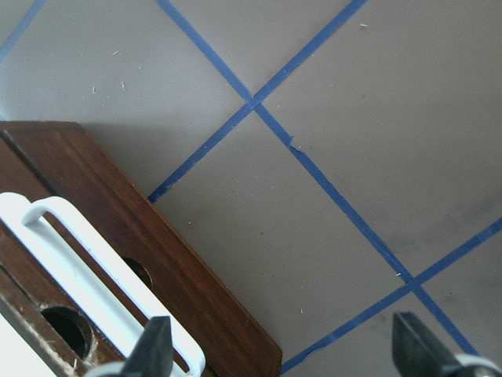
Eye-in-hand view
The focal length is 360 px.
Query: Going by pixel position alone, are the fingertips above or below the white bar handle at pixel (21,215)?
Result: The fingertips appear below the white bar handle at pixel (21,215) in the picture.
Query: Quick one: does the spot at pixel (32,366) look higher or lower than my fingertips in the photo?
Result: The spot at pixel (32,366) is lower in the photo.
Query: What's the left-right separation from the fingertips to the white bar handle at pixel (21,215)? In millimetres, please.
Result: That's 170 millimetres left.
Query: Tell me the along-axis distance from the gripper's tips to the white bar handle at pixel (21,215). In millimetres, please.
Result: 89 millimetres in the pointing direction.
